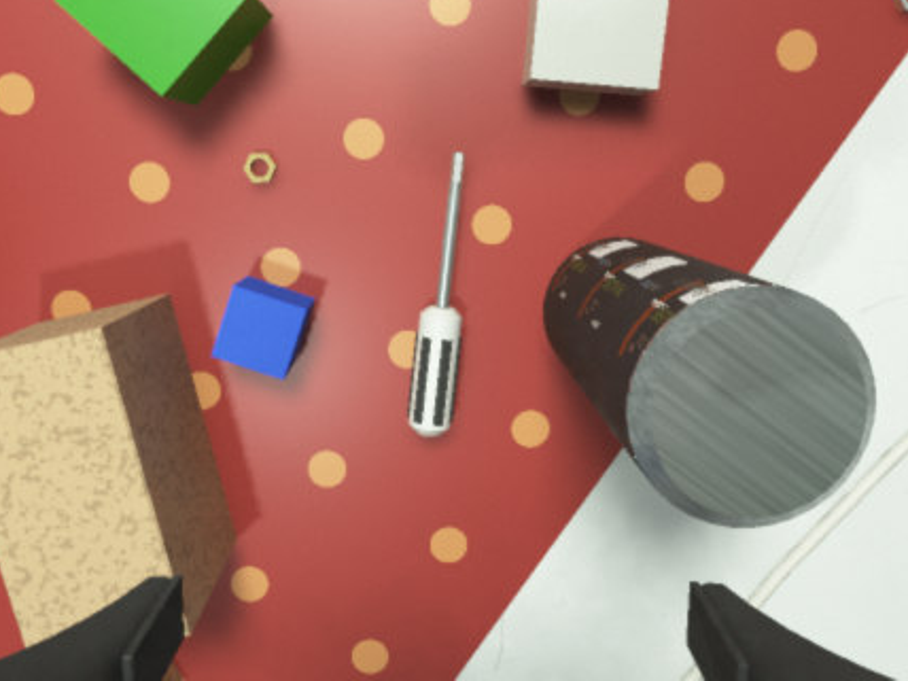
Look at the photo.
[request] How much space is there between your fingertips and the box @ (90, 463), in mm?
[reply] approximately 159 mm
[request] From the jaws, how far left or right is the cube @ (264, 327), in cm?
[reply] left: 5.7 cm
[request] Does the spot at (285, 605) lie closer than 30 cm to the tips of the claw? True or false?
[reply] true
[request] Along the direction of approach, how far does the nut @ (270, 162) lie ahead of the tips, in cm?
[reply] approximately 18.7 cm
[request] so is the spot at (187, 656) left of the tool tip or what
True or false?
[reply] true
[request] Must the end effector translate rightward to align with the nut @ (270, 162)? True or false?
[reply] false
